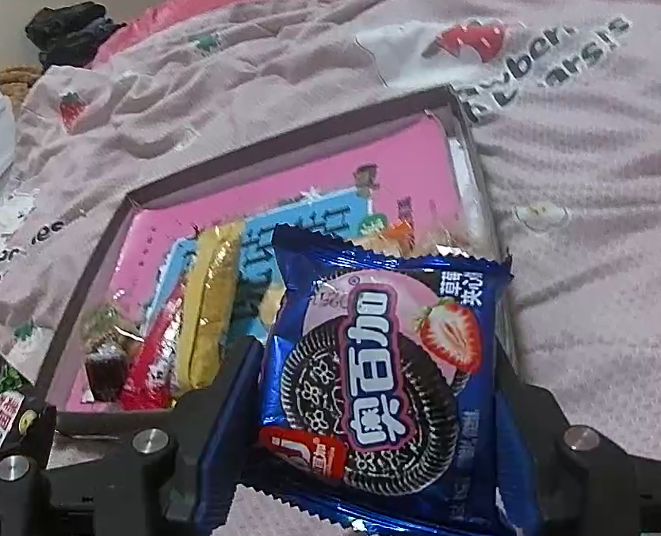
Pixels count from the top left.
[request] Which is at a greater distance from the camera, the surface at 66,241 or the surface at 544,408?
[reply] The surface at 66,241.
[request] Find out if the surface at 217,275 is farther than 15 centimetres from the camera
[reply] Yes.
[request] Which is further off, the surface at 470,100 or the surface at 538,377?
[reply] The surface at 470,100.
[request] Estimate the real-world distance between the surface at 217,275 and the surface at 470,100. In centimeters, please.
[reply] Approximately 22.3 centimetres.
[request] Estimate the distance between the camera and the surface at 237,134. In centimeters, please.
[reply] Approximately 45.2 centimetres.
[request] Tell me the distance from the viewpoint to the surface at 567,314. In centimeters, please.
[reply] Approximately 19.9 centimetres.
